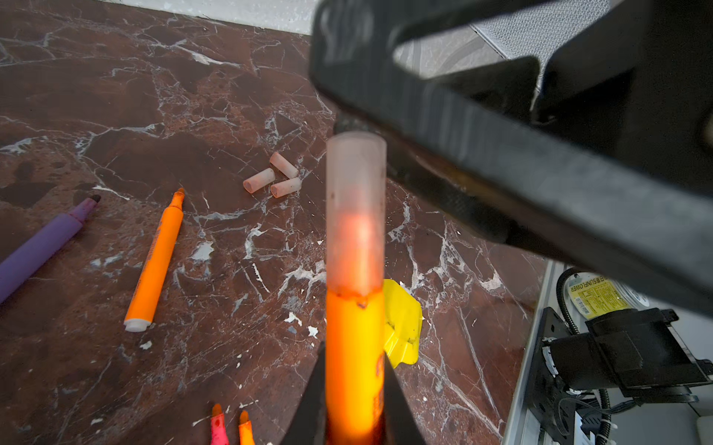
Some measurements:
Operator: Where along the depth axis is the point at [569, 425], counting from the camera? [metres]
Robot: 0.318 metres
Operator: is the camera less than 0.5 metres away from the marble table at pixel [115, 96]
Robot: Yes
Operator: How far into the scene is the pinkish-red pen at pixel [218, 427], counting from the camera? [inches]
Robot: 6.7 inches
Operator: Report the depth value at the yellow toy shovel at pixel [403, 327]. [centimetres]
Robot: 26.1 centimetres
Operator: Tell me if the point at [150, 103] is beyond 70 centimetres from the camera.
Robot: No
